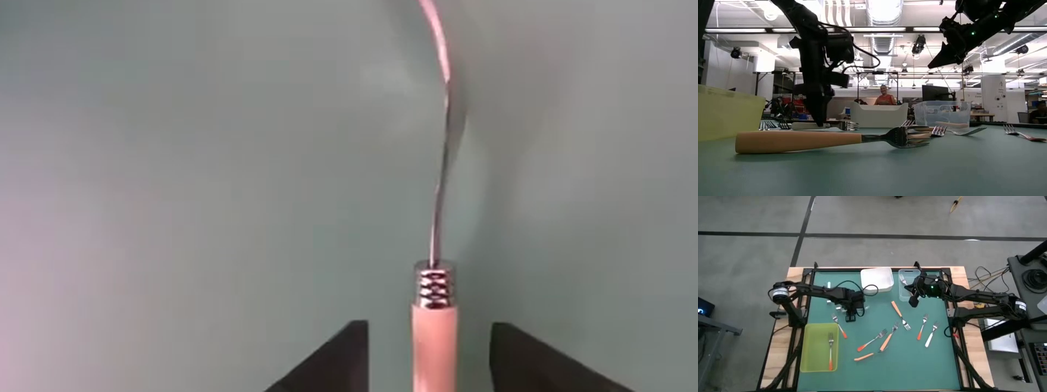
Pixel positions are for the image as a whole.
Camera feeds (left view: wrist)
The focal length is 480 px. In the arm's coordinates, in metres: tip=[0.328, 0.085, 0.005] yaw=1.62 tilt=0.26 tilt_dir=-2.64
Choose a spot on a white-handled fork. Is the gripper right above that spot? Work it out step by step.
White-handled fork: at (431, 373)
Going straight down, the gripper lands at: (431, 341)
Offset right in the picture ≈ 0.000 m
Offset up in the picture ≈ -0.003 m
Picture right, in the arm's axes = (cos(yaw), sin(yaw)) = (cos(1.62), sin(1.62)) = (-0.049, 0.999)
Picture up, in the arm's axes = (-sin(yaw), cos(yaw)) = (-0.999, -0.049)
Move = offset right × picture right + offset up × picture up = 0.000 × (-0.049, 0.999) + (-0.003) × (-0.999, -0.049) = (0.003, 0.000) m
Goal = tip + move = (0.328, 0.085) + (0.003, 0.000) = (0.331, 0.085) m
Length of the move = √(0.003² + 0.000²) = 0.003 m
Lined up (within 0.02 m)? 0.003 < 0.02, so yes
